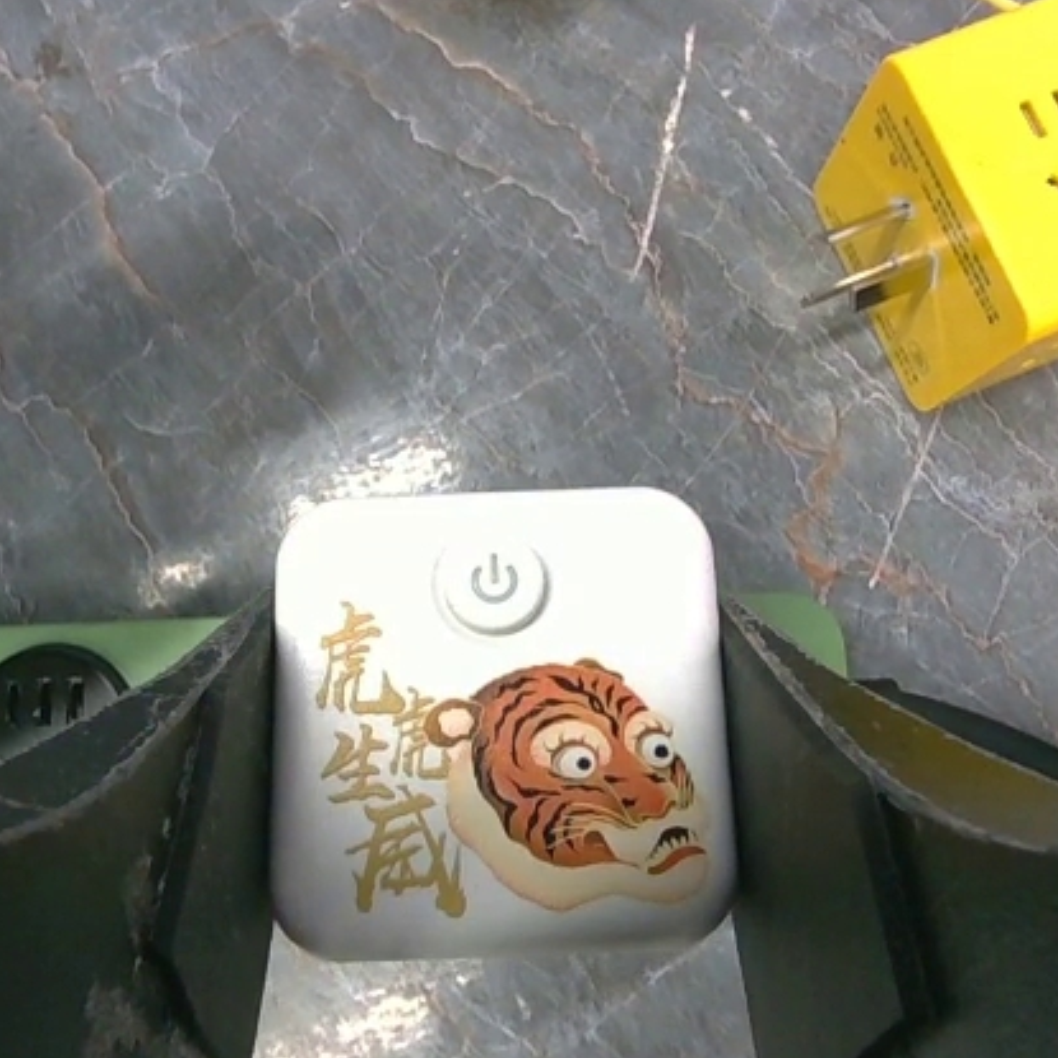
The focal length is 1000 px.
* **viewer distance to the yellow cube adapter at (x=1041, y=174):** 17.5cm.
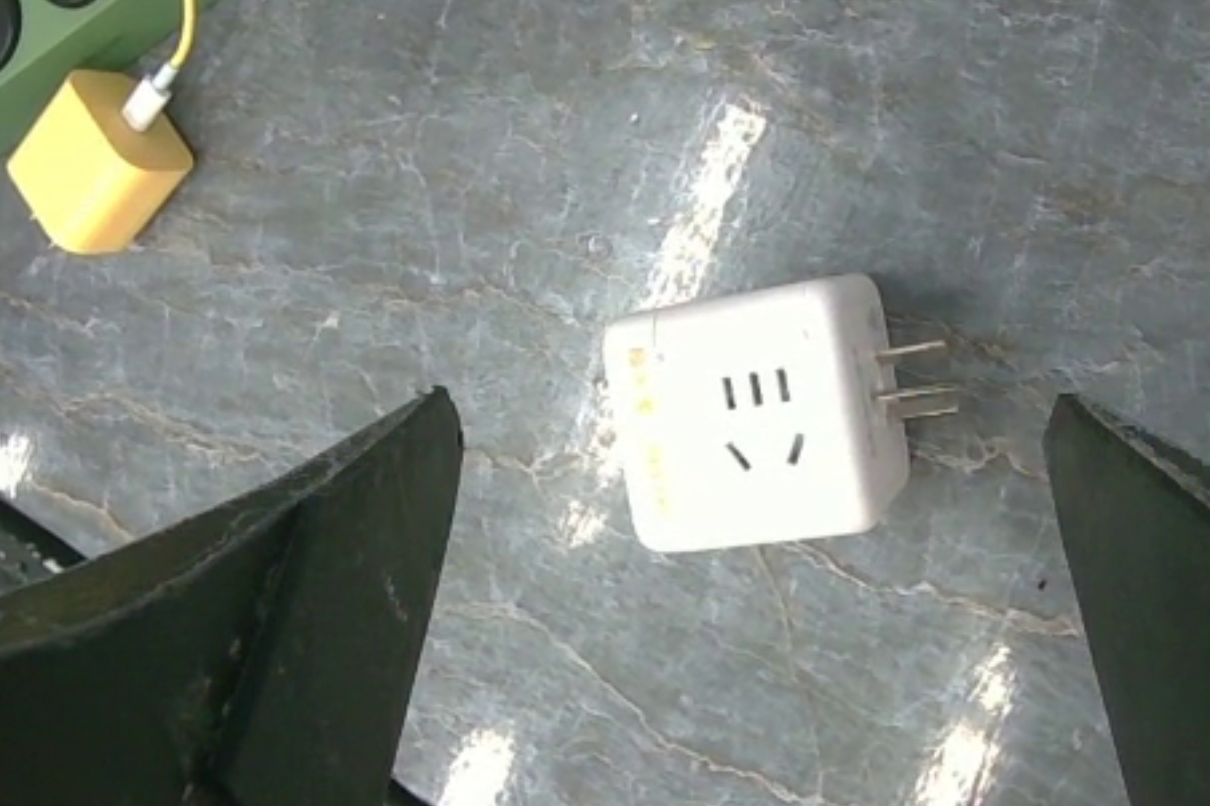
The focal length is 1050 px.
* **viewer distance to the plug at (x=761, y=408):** 23.2cm.
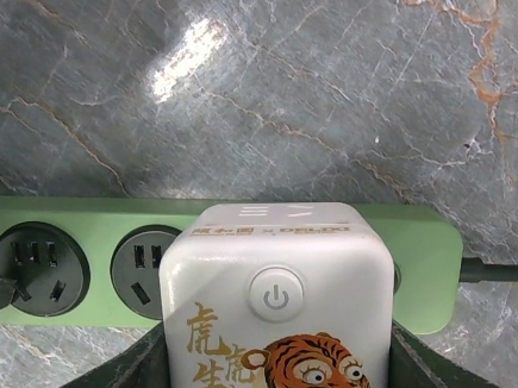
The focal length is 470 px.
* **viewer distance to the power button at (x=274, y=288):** 10.8cm.
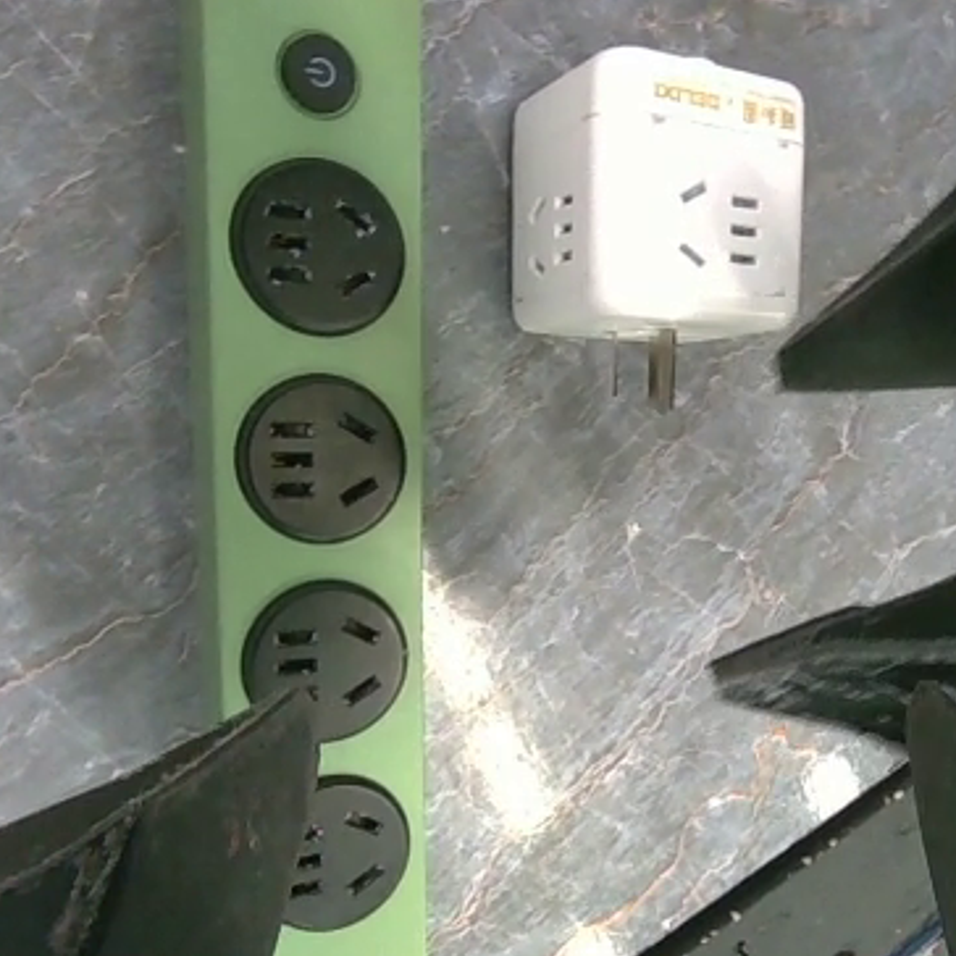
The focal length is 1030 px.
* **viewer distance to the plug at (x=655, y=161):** 22.4cm.
